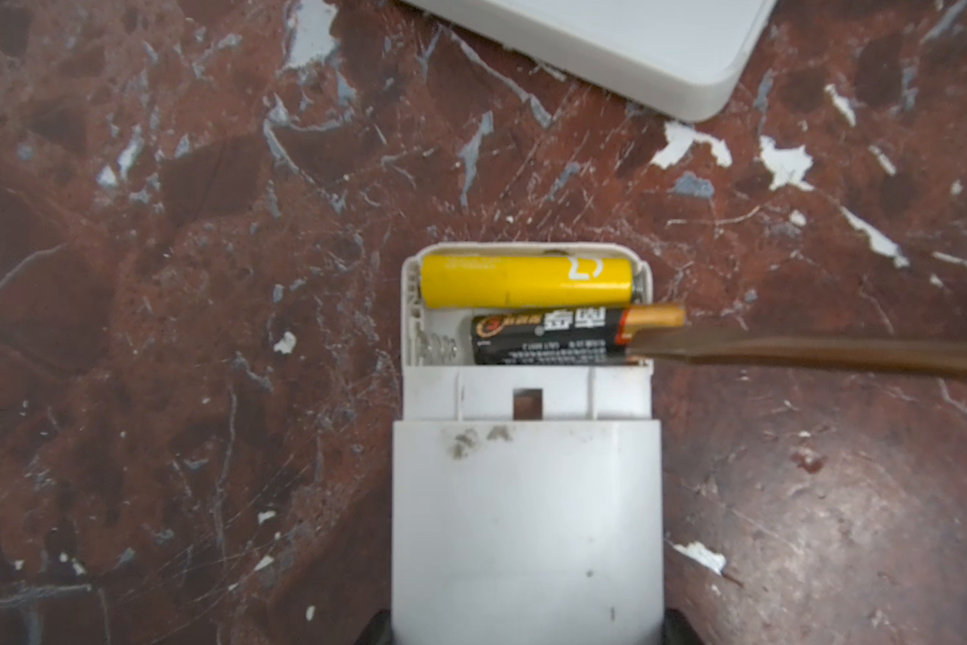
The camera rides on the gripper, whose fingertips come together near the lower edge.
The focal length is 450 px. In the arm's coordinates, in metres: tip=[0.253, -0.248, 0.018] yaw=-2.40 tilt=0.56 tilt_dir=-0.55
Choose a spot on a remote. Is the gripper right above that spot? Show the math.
Remote: pixel (528, 525)
Spot straight below the gripper: (530, 642)
Error right in the image ≈ 0.001 m
Error up in the image ≈ 0.025 m
Image right, in the arm's axes = (cos(yaw), sin(yaw)) = (cos(-2.40), sin(-2.40)) = (-0.737, -0.675)
Image up, in the arm's axes = (-sin(yaw), cos(yaw)) = (0.675, -0.737)
Move = error right × image right + error up × image up = 0.001 × (-0.737, -0.675) + 0.025 × (0.675, -0.737) = (0.016, -0.019) m
New position = tip + move = (0.253, -0.248) + (0.016, -0.019) = (0.269, -0.267) m
Length of the move = √(0.016² + (-0.019)²) = 0.025 m
Lined up (within 0.02 m)? 0.025 ≥ 0.02, so no
